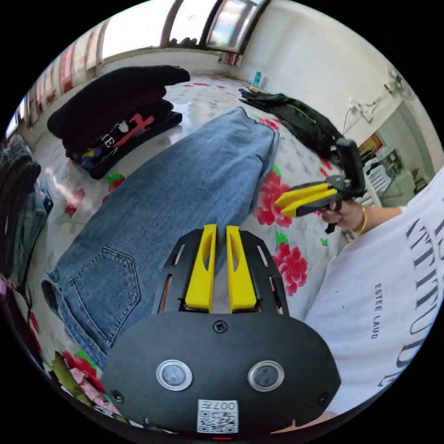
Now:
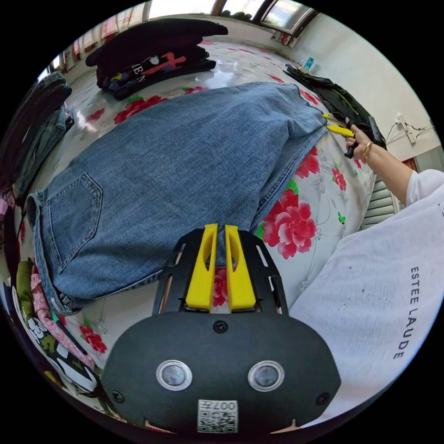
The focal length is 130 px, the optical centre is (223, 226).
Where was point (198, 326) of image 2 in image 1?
on the gripper
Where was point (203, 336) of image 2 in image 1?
on the gripper
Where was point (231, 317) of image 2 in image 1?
on the gripper
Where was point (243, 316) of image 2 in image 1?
on the gripper
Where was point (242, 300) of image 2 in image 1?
on the gripper
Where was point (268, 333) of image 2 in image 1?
on the gripper
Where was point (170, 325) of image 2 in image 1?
on the gripper
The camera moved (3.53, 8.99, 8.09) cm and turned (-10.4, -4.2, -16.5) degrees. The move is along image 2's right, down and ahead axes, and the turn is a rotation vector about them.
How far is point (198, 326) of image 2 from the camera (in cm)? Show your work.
Same point in image 1: it moves with the camera, so can't triangulate
Estimated depth ≈ 4.5 cm
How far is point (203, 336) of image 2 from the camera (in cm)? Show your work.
Same point in image 1: it moves with the camera, so can't triangulate
Estimated depth ≈ 4.2 cm
